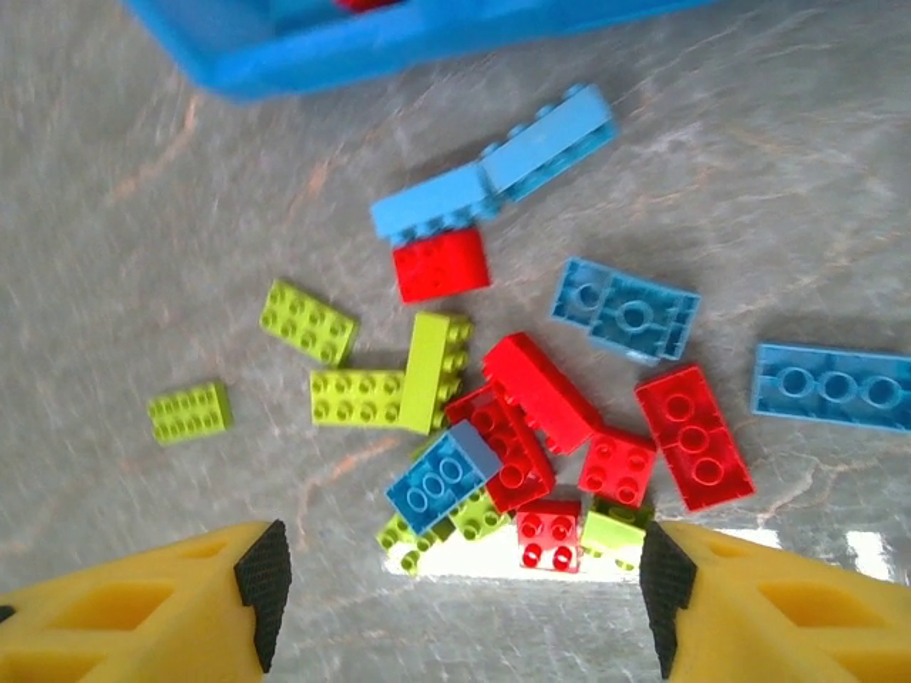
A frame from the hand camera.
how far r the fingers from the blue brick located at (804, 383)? About 21.2 cm from the blue brick located at (804, 383).
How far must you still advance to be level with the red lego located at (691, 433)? Something like 14.6 cm.
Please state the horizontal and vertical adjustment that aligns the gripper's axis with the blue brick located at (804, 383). In the gripper's own frame, pointing the fingers straight at the blue brick located at (804, 383) calls for a shift of 15.0 cm right and 5.2 cm down.
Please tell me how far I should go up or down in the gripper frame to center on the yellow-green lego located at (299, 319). The up/down move of the end effector in its own frame that lines it up with the yellow-green lego located at (299, 319) is 6.9 cm down.
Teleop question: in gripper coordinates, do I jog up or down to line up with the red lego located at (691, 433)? For pointing at the red lego located at (691, 433), the required vertical shift in the gripper frame is down.
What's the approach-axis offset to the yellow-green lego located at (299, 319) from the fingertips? About 24.7 cm, forward only.
